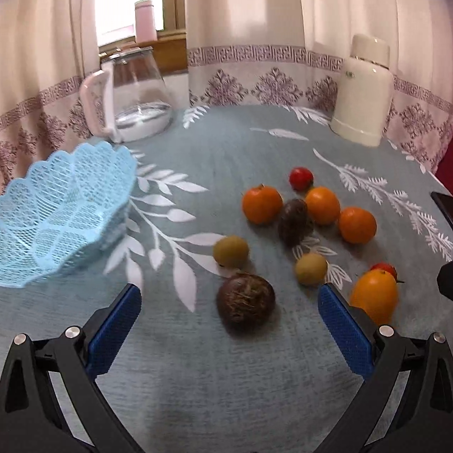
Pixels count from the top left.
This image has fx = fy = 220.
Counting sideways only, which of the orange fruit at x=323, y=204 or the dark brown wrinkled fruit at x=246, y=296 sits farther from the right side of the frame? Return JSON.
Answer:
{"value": "the dark brown wrinkled fruit"}
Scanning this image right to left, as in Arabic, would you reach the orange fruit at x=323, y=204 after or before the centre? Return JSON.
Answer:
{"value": "before"}
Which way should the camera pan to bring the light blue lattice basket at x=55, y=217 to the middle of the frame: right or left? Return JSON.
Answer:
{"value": "left"}
